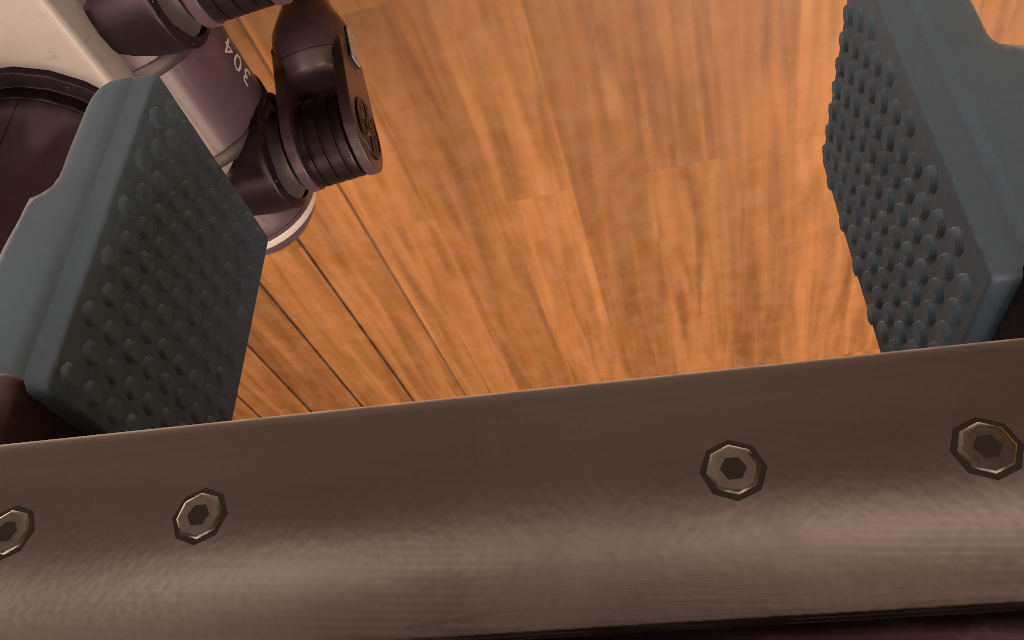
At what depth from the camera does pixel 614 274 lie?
78.02 inches

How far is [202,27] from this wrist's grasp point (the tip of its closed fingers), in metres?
0.773

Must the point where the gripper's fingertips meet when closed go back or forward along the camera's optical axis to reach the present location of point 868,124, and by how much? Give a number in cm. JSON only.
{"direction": "back", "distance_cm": 2.1}

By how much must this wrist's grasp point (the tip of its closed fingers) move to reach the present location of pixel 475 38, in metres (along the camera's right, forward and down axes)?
(-0.062, 1.294, -0.447)

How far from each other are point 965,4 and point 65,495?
0.350 feet

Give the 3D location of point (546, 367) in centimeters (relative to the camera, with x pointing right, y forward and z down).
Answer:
(9.5, 230.8, 13.1)

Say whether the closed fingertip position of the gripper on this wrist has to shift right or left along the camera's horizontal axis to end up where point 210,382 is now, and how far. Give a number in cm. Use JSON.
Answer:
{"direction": "left", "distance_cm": 4.4}

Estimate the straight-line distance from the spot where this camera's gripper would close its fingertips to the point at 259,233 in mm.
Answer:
49

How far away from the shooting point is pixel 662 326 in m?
2.175

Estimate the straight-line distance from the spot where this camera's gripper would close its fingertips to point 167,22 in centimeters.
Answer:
71.2

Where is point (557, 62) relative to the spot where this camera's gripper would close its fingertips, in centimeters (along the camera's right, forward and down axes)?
(8.0, 134.4, -42.2)

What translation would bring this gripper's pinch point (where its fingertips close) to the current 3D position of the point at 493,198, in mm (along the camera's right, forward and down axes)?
(-38, 1618, -222)

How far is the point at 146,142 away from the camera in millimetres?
115

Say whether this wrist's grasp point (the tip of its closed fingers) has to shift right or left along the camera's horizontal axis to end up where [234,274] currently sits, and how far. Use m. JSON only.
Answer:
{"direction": "left", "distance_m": 0.044}

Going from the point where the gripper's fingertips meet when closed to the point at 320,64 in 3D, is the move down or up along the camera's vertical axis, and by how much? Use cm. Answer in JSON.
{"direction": "up", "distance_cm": 24.8}

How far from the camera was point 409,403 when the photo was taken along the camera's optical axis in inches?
2.84

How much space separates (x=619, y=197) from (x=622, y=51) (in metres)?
0.371

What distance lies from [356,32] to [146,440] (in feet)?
4.691

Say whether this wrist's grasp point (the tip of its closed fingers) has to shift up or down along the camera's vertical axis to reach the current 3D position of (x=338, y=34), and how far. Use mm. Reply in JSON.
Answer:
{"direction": "up", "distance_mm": 282}

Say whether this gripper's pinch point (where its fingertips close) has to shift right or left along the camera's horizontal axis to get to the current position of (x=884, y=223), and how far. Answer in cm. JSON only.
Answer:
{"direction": "right", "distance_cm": 4.7}
